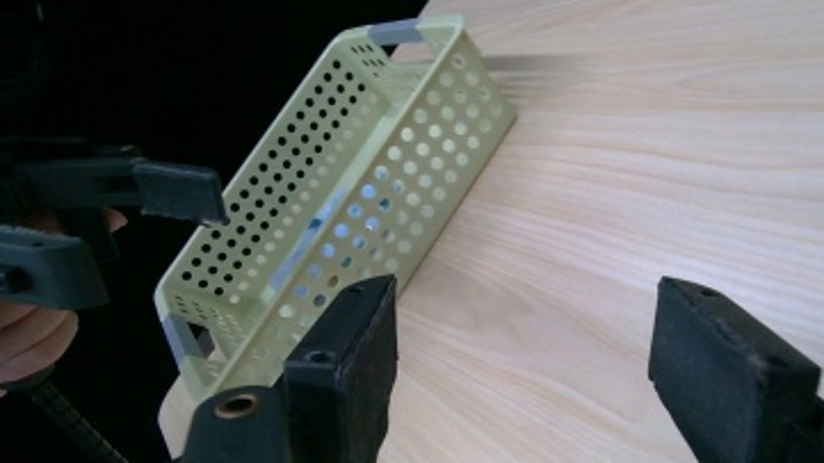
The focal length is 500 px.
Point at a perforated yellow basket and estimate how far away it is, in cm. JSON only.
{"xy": [254, 283], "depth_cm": 48.2}
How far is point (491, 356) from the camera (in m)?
0.284
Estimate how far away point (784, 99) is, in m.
0.248
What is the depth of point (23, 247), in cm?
15.0
